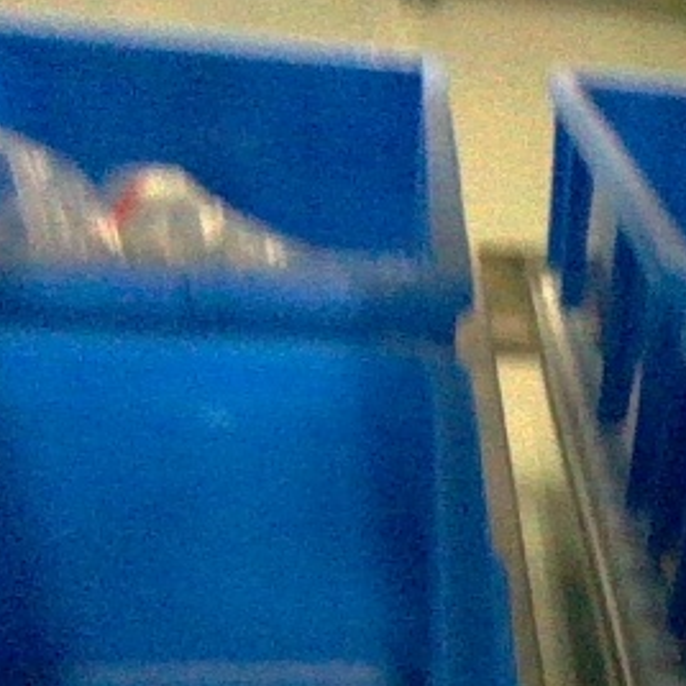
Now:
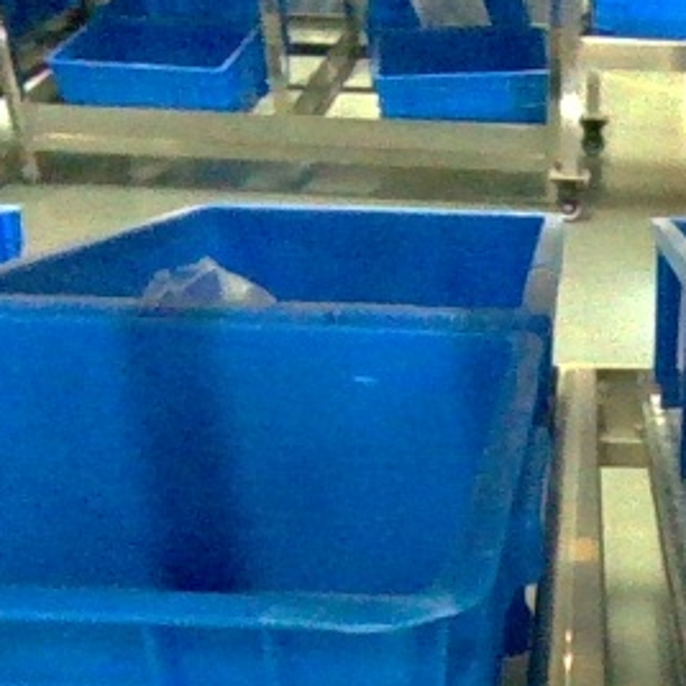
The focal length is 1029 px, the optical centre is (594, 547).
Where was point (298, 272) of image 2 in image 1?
[107, 116]
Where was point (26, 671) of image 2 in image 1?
out of view
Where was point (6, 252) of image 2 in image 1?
out of view
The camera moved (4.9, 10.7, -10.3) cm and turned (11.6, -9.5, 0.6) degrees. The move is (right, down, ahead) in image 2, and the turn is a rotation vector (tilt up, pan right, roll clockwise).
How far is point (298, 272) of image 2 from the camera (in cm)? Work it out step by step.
In image 1: (107, 116)
Lens distortion: small
Without the rotation = (107, 116) rotated by (-11.6, 9.5, -0.6) degrees = (321, 366)
Disparity in y = 366 - 272 = 94 px
Pixels from centre = 366 - 547 = -181 px
Depth = (focal length * move down - pixels from centre * move ahead) / disparity = (1029 * 10.7 - (-181) * (-10.3)) / 94 = (11010.3 - 1864.3) / 94 = 9146 / 94 = 97.3 cm
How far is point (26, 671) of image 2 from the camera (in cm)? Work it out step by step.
In image 1: out of view, so can't triangulate
Estimated depth: about 25.0 cm
